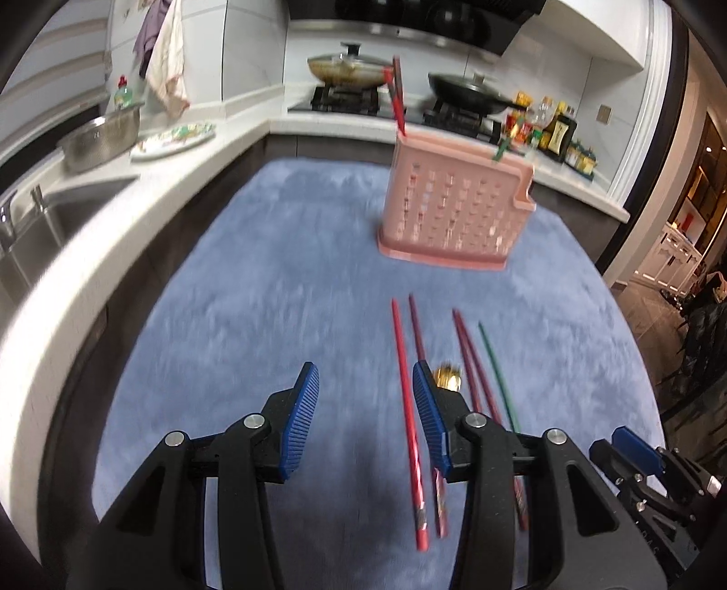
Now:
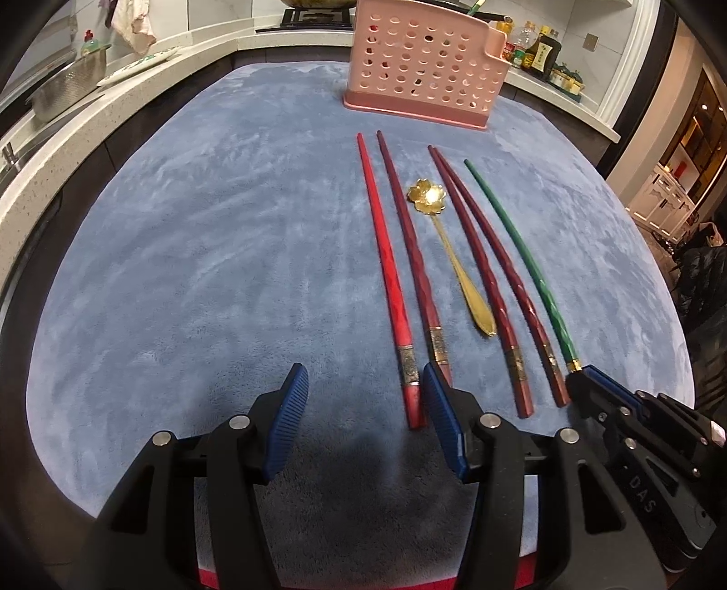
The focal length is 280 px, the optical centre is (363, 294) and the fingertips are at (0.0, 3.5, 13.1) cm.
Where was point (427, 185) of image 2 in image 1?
[449, 371]
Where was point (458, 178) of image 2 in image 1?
[474, 348]
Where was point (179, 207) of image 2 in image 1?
[241, 374]
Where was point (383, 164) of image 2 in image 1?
[414, 340]
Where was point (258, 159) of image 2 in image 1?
[305, 324]
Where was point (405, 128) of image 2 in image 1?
[433, 284]
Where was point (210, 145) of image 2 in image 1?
[257, 292]
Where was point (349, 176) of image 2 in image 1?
[385, 356]
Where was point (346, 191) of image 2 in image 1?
[383, 374]
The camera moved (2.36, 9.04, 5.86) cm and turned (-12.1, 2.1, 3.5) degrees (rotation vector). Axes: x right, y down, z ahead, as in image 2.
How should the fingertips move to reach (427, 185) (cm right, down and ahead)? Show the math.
In image 1: (449, 371)
Lens distortion: too large to triangulate
Depth by eye ≈ 18.5 cm
Right of the camera ≈ 4.5 cm
Down from the camera ≈ -7.7 cm
Offset = (right, down, depth) - fingertips = (4.5, -7.7, 18.5) - (0.0, 3.5, 13.1) = (4.5, -11.2, 5.4) cm
Would the fingertips close on that exact spot? no
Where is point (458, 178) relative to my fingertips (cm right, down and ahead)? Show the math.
In image 1: (474, 348)
Lens distortion: too large to triangulate
Depth by eye ≈ 21.4 cm
Right of the camera ≈ 8.0 cm
Down from the camera ≈ -9.9 cm
Offset = (right, down, depth) - fingertips = (8.0, -9.9, 21.4) - (0.0, 3.5, 13.1) = (8.0, -13.4, 8.3) cm
Would the fingertips close on that exact spot? no
